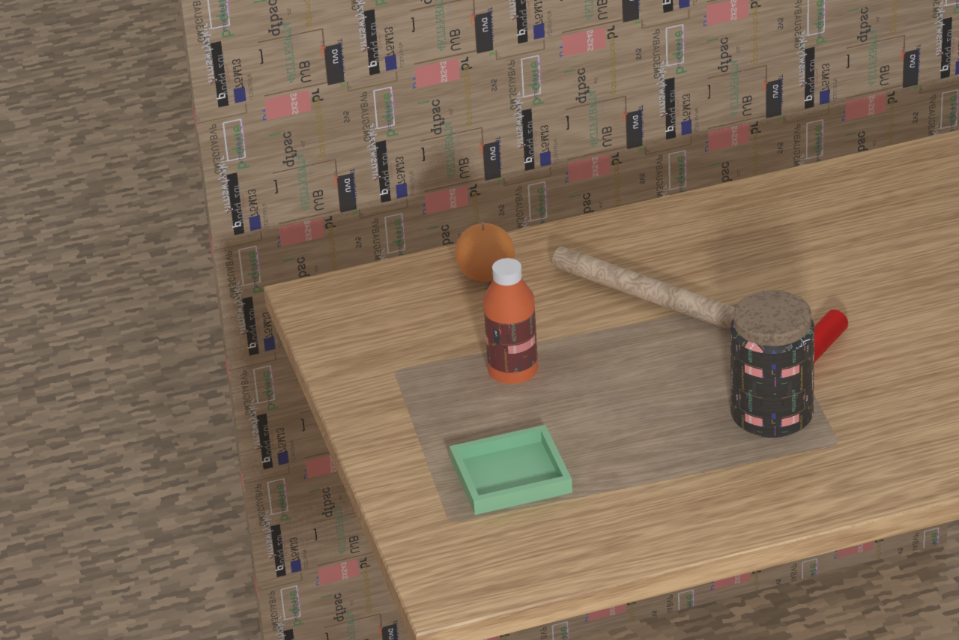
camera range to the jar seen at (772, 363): 318 cm.
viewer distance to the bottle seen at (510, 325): 329 cm.
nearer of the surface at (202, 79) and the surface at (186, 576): The surface at (202, 79).
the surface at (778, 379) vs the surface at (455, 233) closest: The surface at (778, 379).
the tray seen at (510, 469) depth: 322 cm.
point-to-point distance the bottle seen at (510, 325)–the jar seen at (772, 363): 29 cm.
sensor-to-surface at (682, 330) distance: 339 cm.
